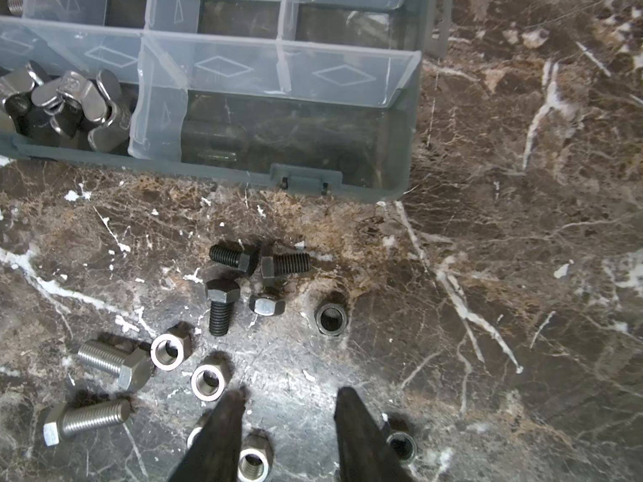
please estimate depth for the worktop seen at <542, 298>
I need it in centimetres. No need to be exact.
21 centimetres
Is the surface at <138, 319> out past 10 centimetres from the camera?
yes
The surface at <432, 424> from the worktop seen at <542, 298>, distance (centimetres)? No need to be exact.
11 centimetres
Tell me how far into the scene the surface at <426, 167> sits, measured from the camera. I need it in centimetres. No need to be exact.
21 centimetres
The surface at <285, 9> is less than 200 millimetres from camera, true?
yes
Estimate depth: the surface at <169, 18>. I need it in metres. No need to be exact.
0.16 metres
